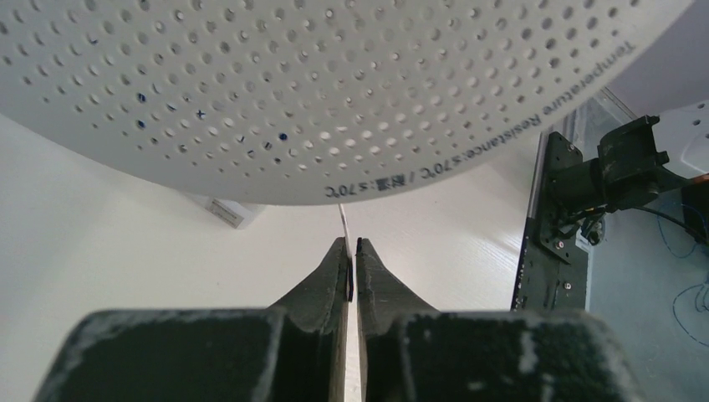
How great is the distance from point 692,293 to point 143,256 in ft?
2.713

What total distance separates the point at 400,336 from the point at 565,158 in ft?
1.971

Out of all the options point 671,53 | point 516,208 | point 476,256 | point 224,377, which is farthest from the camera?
point 671,53

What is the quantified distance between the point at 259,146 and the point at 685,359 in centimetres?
74.6

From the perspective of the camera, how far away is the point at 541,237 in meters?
0.463

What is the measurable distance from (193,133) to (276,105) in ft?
0.075

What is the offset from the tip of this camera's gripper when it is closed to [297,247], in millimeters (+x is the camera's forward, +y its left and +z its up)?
(174, 52, -23)

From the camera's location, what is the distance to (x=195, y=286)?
10.90 inches

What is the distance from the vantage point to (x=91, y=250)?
253 millimetres

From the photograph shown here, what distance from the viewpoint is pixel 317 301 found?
83 mm

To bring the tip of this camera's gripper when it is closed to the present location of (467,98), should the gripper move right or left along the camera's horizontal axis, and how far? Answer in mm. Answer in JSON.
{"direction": "right", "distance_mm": 29}

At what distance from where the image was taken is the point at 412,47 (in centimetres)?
7.9

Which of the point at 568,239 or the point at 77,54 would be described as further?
the point at 568,239

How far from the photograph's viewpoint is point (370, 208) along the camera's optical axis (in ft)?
1.215

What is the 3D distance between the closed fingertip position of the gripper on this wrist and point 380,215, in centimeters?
22.6

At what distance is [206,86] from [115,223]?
9.22 inches

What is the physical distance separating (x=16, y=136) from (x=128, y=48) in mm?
258

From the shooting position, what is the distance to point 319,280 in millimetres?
97

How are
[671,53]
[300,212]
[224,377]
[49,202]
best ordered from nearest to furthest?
[224,377]
[49,202]
[300,212]
[671,53]

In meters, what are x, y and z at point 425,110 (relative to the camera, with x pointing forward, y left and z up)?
(0.087, -0.017, 0.022)

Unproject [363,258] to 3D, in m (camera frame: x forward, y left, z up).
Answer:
(0.116, -0.002, -0.018)

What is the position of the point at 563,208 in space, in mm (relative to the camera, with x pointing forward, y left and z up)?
(493, -286, -9)

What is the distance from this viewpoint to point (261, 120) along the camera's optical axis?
8.8 cm

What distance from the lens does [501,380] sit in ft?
0.097

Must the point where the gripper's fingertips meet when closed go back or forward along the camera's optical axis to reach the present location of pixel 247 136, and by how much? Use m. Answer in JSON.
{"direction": "back", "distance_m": 0.059}

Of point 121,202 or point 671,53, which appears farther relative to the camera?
point 671,53

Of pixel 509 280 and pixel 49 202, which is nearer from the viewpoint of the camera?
pixel 49 202
